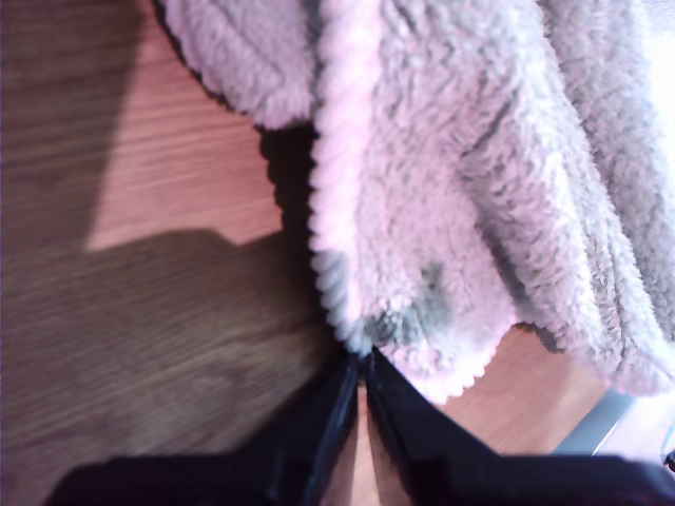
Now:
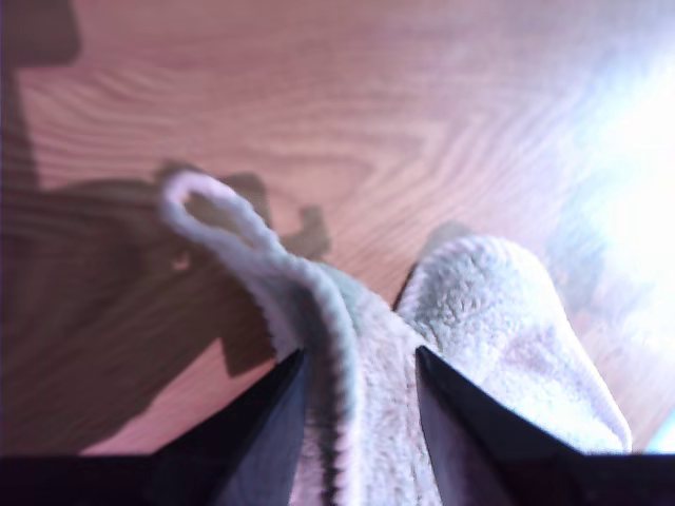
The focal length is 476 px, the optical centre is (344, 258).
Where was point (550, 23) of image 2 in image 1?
out of view
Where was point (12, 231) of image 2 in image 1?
out of view
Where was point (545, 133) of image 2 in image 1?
out of view
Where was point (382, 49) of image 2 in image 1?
out of view
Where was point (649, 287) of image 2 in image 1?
out of view
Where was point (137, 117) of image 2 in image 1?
out of view
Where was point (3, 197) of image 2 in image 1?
out of view
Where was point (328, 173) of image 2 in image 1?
out of view
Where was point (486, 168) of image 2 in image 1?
out of view
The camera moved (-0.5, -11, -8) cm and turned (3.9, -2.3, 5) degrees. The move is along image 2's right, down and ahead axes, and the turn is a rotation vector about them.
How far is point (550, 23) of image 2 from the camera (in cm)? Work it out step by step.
Match in image 1: out of view, so can't triangulate
Depth ≈ 29.5 cm
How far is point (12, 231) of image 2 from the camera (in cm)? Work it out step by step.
Match in image 1: out of view, so can't triangulate
Depth ≈ 13.0 cm
